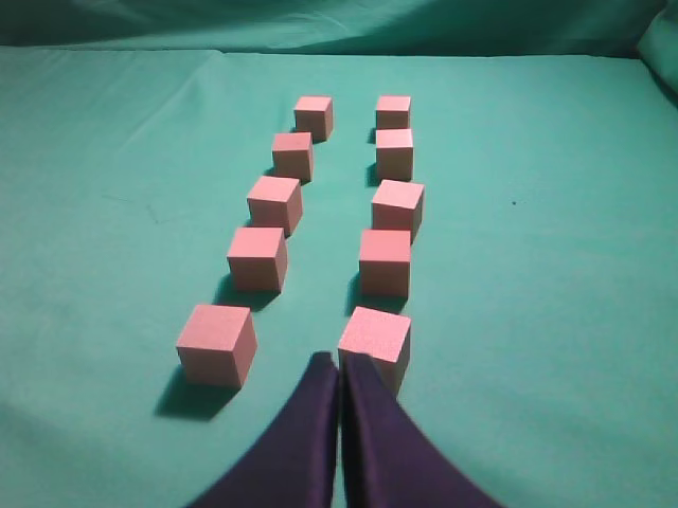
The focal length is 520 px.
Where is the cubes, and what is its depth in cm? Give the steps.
Location: (384, 261)
Edges: (383, 295), (386, 231)
Size in pixels = √((386 - 383)² + (295 - 231)²) = 64 px
Actual size ≈ 3.9 cm
Depth = focal length × actual size / size in pixels = 520 × 3.9 / 64 = 31.7 cm
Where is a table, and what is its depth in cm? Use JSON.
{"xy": [551, 319], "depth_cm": 29.4}
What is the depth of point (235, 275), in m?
0.317
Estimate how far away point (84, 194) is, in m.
0.429
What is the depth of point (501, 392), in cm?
25.7
